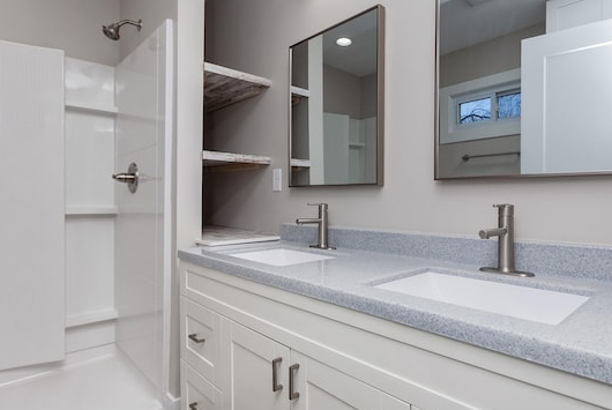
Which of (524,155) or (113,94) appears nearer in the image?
(524,155)

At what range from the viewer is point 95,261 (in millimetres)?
2458

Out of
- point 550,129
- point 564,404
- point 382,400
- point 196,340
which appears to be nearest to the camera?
point 564,404

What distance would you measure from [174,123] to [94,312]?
1421 millimetres

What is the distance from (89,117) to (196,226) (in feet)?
3.88

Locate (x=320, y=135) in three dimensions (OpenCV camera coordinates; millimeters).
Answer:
(66, -308, 1733)

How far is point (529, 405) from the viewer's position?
1.84ft

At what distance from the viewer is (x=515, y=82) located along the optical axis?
1.10m

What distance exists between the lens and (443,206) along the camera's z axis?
128 centimetres

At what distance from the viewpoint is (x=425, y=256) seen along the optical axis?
129 centimetres

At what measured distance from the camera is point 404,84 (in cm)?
140

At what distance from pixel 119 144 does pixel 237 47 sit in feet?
3.05

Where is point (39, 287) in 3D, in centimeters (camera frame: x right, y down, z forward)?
(-144, 44, 214)

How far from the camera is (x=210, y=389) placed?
4.45 ft

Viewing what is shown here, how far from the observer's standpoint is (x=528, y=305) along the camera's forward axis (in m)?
0.94

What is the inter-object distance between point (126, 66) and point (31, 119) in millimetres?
569

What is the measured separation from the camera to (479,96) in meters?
1.19

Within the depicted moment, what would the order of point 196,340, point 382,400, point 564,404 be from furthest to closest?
point 196,340 > point 382,400 > point 564,404

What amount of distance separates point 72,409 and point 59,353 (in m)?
0.47

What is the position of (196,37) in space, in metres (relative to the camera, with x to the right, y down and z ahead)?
(-0.50, -0.77, 1.81)

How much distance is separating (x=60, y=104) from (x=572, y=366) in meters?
2.51

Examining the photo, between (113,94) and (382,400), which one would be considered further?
(113,94)

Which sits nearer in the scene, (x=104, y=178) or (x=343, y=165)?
(x=343, y=165)
